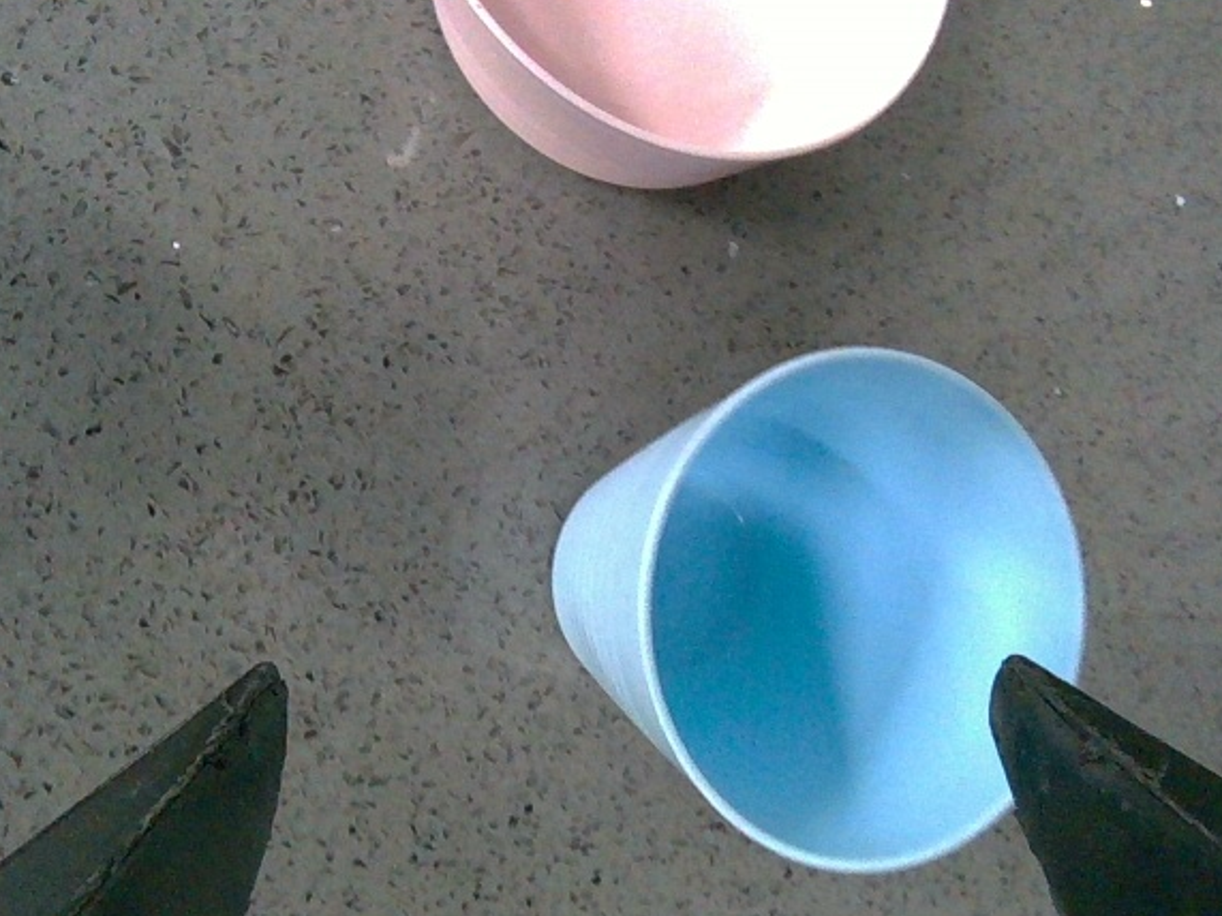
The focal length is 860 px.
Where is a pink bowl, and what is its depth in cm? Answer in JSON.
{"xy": [643, 75], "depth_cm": 20.5}
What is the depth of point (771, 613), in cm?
19.6
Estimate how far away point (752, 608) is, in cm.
19.9
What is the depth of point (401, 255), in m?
0.187
